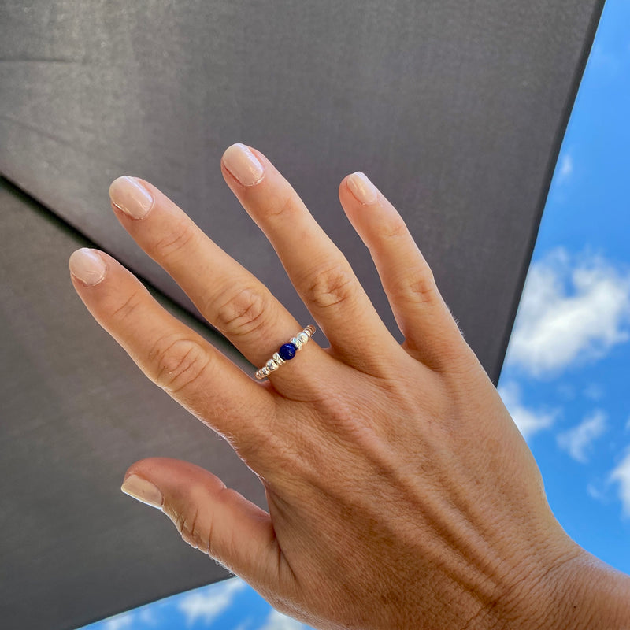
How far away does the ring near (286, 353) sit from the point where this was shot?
22.9cm
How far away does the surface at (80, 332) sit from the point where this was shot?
29.0cm
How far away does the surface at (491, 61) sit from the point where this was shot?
31.7cm
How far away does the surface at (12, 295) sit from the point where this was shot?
27.3cm
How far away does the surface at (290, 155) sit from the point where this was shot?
29.8cm
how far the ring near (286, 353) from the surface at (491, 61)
15.5cm
